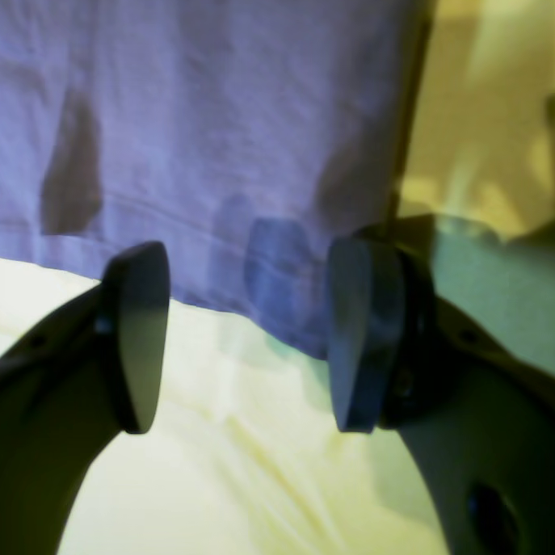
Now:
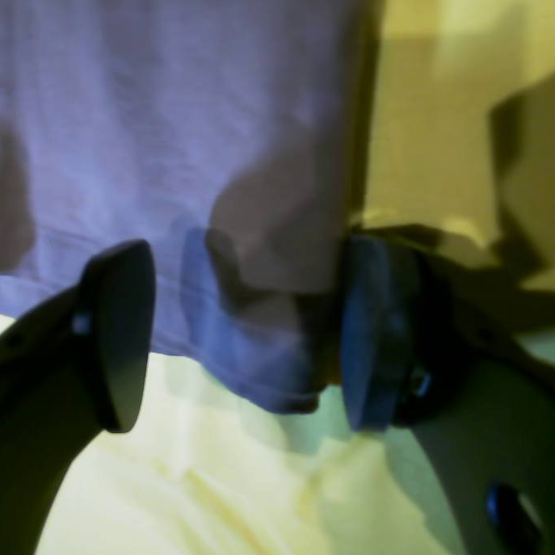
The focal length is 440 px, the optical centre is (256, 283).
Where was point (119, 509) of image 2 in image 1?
[163, 448]
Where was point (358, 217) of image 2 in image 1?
[398, 185]
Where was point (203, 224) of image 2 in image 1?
[261, 195]
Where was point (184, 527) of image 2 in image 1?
[222, 466]
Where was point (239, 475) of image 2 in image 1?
[275, 419]
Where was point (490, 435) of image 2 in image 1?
on the gripper
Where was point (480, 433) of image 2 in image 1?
on the gripper
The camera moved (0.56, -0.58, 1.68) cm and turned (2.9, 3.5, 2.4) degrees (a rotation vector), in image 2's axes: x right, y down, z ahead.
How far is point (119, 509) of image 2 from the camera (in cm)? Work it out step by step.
Match in image 1: (163, 448)
Lens distortion: small
Corrected for the turn = (163, 448) rotated by (-2.9, -3.5, -2.4) degrees = (140, 481)
Shift in y = 481 - 509 = -28 px
Pixels from centre = 481 - 283 = 198 px
Depth = (focal length * move down - pixels from centre * move ahead) / shift = (440 * (-0.58) - 198 * 1.68) / (-28) = (-255.2 - 332.64) / (-28) = -587.84 / (-28) = 21.0 cm
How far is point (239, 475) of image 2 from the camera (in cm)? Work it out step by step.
Match in image 1: (275, 419)
Lens distortion: small
Corrected for the turn = (275, 419) rotated by (-2.9, -3.5, -2.4) degrees = (254, 443)
Shift in y = 443 - 475 = -32 px
Pixels from centre = 443 - 283 = 160 px
Depth = (focal length * move down - pixels from centre * move ahead) / shift = (440 * (-0.58) - 160 * 1.68) / (-32) = (-255.2 - 268.8) / (-32) = -524 / (-32) = 16.4 cm
